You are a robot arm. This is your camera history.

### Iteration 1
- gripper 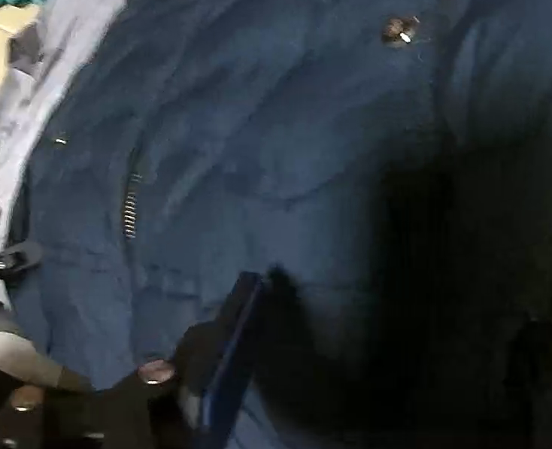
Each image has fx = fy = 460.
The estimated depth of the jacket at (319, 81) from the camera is 14.4 centimetres.
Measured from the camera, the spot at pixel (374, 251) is 11.7 centimetres away.
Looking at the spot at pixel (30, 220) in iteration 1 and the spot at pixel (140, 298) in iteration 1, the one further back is the spot at pixel (30, 220) in iteration 1.

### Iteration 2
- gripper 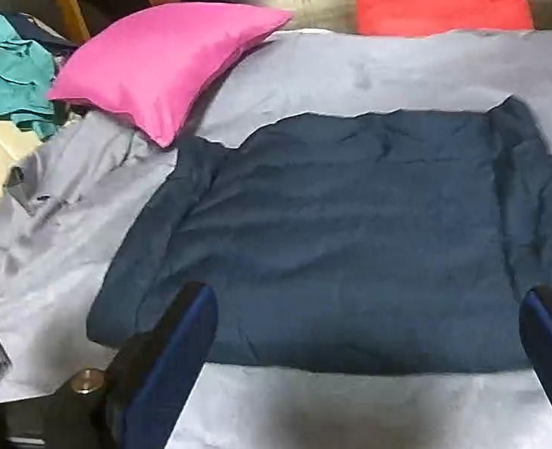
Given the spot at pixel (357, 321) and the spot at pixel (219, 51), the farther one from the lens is the spot at pixel (219, 51).
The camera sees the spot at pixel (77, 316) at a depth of 54.3 centimetres.
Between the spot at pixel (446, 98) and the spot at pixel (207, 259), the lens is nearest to the spot at pixel (207, 259).
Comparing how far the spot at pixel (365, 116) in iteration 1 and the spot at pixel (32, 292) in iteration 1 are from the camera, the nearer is the spot at pixel (365, 116) in iteration 1.
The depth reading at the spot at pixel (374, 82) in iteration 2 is 77.2 centimetres.
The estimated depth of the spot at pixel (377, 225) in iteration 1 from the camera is 11.8 centimetres.
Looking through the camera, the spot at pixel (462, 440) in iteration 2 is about 29.2 centimetres away.
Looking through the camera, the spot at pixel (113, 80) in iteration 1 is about 28.9 centimetres away.
